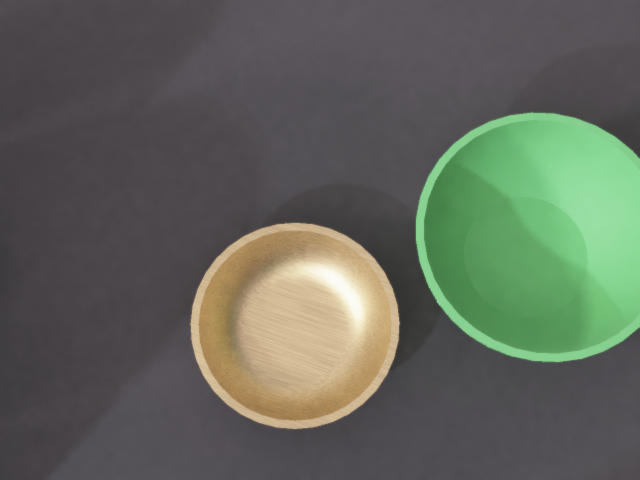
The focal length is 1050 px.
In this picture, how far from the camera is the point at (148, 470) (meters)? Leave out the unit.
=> 0.406
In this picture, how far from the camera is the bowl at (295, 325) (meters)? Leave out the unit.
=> 0.417
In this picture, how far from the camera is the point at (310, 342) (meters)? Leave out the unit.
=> 0.416
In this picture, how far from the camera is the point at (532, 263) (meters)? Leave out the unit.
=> 0.425
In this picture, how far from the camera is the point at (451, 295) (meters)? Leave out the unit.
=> 0.407
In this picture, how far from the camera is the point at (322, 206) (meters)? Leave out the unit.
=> 0.434
